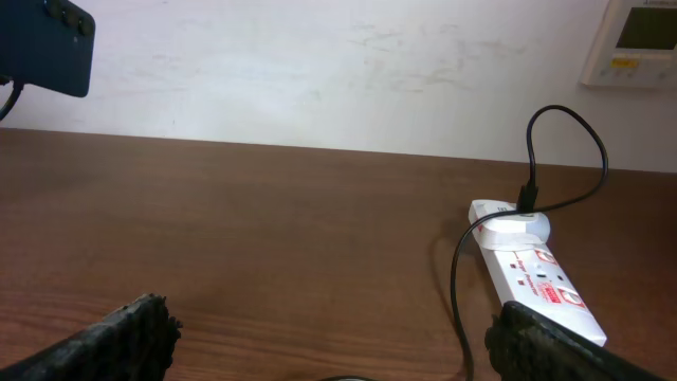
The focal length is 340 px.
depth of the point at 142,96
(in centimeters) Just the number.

61.7

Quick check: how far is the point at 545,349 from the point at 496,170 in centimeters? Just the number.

55.6

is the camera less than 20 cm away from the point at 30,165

No.

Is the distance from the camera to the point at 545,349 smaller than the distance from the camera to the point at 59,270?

Yes.

